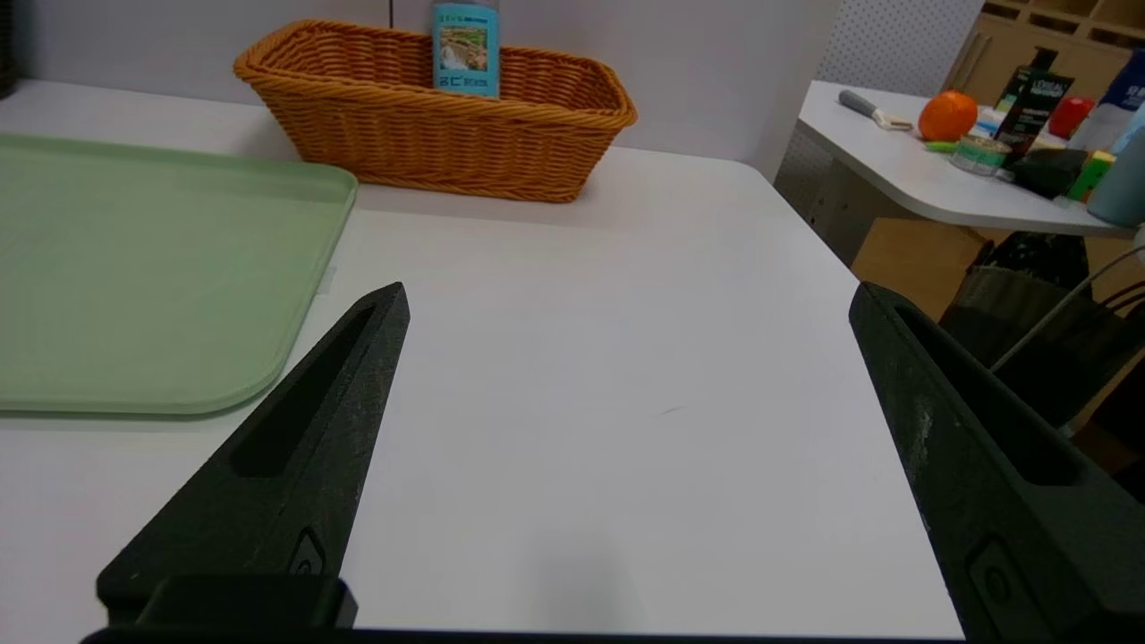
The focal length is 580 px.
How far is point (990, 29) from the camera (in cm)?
213.0
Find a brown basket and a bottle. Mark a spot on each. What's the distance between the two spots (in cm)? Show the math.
Brown basket: at (522, 126), depth ≈ 42.5 cm
Bottle: at (459, 52), depth ≈ 48.5 cm
Offset in the image plane ≈ 10.2 cm
Depth offset = 48.5 − 42.5 = 6.0 cm
Total distance = √(offset in the image plane² + depth offset²) = √(10.2² + 6.0²) = 11.8 cm
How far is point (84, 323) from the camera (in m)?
0.29
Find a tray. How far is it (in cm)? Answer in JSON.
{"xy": [168, 244], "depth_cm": 35.5}
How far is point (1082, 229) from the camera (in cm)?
71.1
